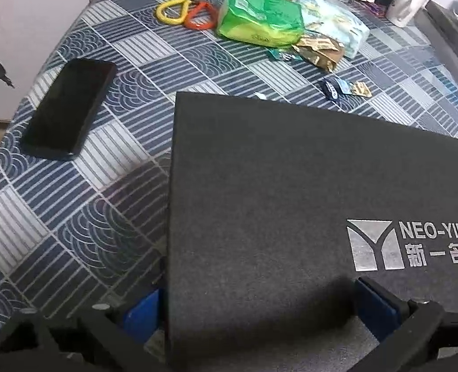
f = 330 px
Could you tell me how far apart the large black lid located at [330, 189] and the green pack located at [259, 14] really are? approx. 414 millimetres
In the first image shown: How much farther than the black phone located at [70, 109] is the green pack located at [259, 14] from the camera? approx. 130 millimetres
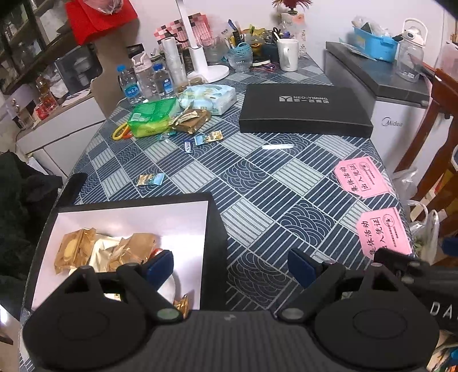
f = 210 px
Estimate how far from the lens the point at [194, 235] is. approx. 338 millimetres
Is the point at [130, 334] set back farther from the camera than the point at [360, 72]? no
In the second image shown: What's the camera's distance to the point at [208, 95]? approx. 525 millimetres
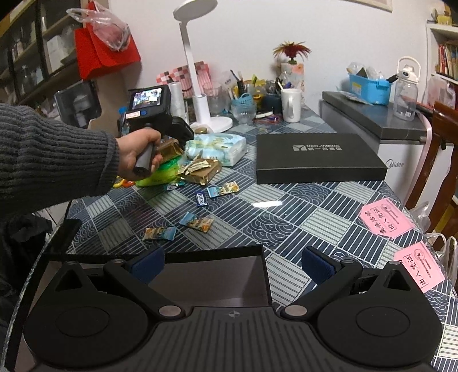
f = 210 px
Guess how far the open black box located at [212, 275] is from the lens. approx. 223 millimetres
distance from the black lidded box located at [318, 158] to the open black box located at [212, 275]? approx. 371 millimetres
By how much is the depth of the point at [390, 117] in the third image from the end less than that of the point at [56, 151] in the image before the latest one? 471 millimetres
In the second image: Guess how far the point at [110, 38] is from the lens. approx. 694 millimetres
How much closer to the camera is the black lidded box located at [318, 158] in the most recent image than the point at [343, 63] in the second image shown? 191 millimetres
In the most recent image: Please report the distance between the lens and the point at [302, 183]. approx. 456 millimetres
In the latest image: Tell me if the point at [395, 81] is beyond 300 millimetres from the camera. yes
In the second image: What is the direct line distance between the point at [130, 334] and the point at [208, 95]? approx. 577 millimetres
